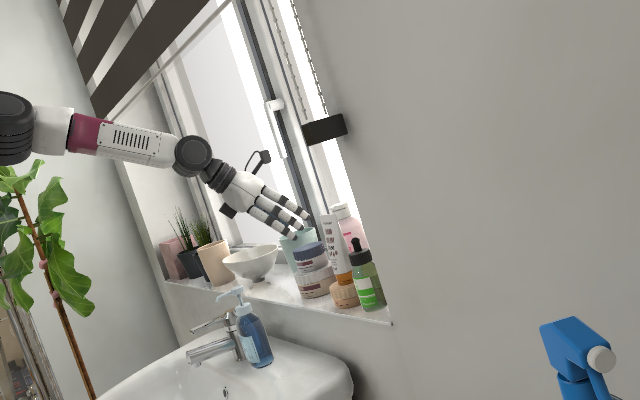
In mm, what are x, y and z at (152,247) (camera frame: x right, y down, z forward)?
(-522, 148, 1689)

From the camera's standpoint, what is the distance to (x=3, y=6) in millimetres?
1612

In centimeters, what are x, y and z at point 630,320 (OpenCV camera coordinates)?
(25.9, 10.1, 45.2)

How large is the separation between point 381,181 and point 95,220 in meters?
1.301

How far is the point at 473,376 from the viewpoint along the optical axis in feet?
2.092

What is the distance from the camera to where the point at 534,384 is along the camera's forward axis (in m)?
0.563

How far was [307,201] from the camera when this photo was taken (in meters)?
1.174

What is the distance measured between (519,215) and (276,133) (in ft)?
2.221

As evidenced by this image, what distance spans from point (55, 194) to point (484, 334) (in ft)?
3.579

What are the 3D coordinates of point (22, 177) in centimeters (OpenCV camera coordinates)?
(-63.3, -4.8, 115.3)

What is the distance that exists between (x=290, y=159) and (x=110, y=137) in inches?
14.54

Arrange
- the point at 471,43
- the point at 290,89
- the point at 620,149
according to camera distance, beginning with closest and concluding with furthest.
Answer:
the point at 620,149
the point at 471,43
the point at 290,89

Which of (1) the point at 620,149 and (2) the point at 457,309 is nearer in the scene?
(1) the point at 620,149

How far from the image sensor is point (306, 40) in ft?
2.287

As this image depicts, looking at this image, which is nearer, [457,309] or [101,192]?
[457,309]

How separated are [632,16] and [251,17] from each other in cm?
86.0

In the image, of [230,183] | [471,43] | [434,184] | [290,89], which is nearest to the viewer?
[471,43]

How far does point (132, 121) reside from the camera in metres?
1.674

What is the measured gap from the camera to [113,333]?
1702mm

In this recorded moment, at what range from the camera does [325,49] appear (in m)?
0.671

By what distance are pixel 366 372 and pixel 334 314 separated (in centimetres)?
10.1

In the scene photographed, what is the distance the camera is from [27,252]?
1.178 metres

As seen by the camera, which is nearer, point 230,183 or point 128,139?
point 128,139
